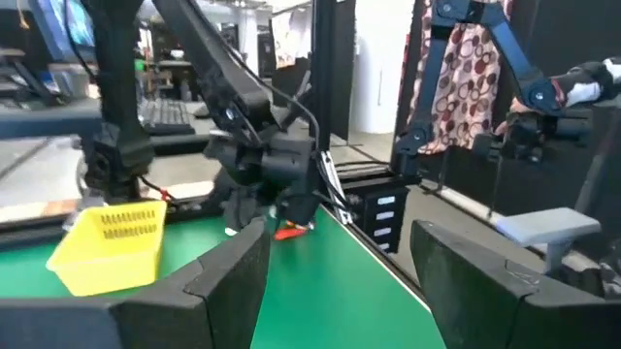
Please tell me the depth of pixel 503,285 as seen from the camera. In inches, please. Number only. 2.5
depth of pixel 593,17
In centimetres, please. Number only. 154.7
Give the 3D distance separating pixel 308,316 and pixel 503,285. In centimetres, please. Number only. 34.5
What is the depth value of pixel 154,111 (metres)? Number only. 0.973
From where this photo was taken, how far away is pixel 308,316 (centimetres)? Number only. 37.3
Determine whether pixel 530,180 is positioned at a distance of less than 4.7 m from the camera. yes
